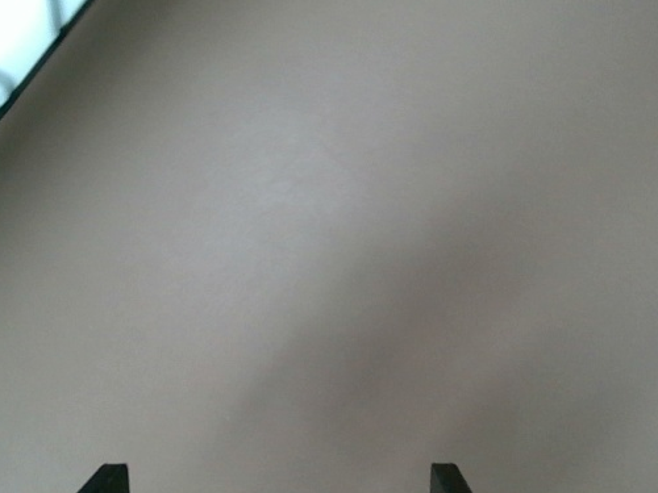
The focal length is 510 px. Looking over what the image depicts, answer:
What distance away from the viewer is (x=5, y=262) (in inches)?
19.62

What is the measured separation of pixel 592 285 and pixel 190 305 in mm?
404

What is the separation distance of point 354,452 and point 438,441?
8.8cm

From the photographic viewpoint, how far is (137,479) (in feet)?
1.676

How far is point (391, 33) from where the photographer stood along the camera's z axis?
0.500 m

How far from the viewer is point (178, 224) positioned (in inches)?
19.74

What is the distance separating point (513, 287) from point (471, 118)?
0.560 ft

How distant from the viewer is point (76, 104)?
0.494 meters

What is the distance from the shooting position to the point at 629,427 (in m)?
0.522

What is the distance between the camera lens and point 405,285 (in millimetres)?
510

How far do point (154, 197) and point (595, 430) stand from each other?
1.664ft

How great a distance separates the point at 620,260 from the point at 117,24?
54.3 cm

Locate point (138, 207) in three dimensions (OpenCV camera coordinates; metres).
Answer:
(-0.188, -0.039, 0.500)

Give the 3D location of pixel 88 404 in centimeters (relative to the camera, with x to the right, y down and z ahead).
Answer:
(-24.8, 16.2, 50.6)

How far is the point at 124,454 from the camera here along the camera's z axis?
509 mm

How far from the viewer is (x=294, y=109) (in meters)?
0.500

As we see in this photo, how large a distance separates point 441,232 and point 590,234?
14.8 centimetres

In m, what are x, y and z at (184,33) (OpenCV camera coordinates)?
(-0.138, -0.203, 0.494)
